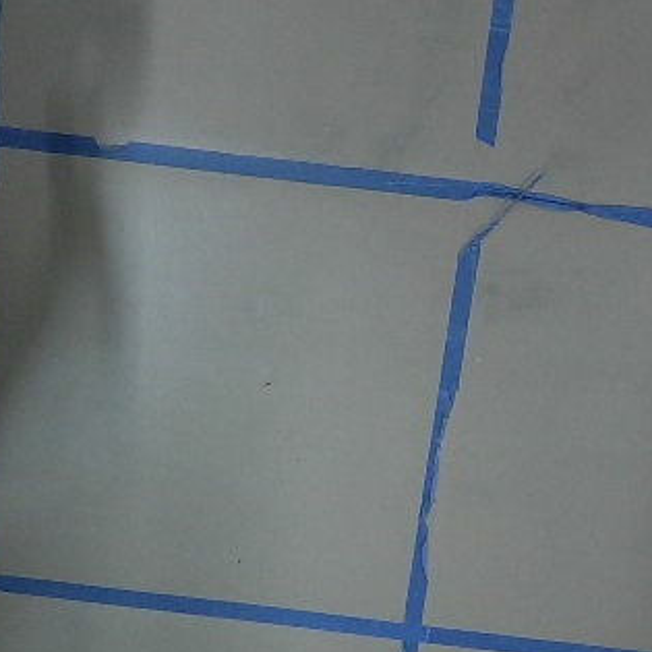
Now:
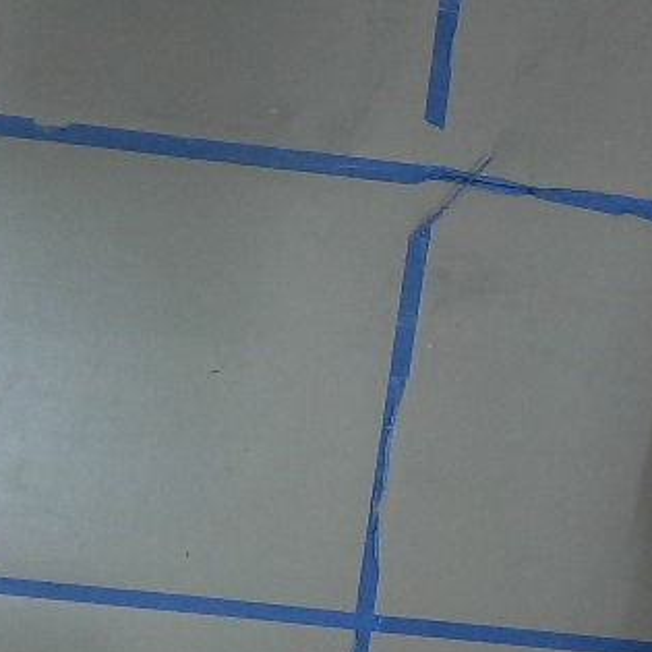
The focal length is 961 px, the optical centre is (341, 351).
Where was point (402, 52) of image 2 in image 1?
[453, 71]
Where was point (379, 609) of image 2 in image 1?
[427, 620]
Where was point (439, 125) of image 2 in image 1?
[490, 142]
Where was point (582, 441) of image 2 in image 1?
[631, 456]
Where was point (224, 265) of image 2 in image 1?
[277, 280]
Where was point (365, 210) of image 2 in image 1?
[416, 225]
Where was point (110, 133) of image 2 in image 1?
[168, 151]
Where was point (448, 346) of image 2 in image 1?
[497, 360]
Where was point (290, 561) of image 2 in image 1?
[340, 571]
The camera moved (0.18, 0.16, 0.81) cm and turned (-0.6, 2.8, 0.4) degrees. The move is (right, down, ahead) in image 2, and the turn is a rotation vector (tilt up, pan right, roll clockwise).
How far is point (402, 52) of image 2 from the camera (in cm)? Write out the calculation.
Same point in image 1: (453, 71)
Lens distortion: small
With the camera's turn undone = (453, 71) rotated by (0.6, -2.8, -0.4) degrees = (404, 61)
Disparity in y = 61 − 52 = 9 px, too small to triangulate
Estimated depth ≈ 44.9 cm
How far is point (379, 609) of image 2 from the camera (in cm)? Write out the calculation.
Same point in image 1: (427, 620)
Lens distortion: small
With the camera's turn undone = (427, 620) rotated by (0.6, -2.8, -0.4) degrees = (381, 608)
Disparity in x = 381 − 379 = 2 px, too small to triangulate
Estimated depth ≈ 50.9 cm
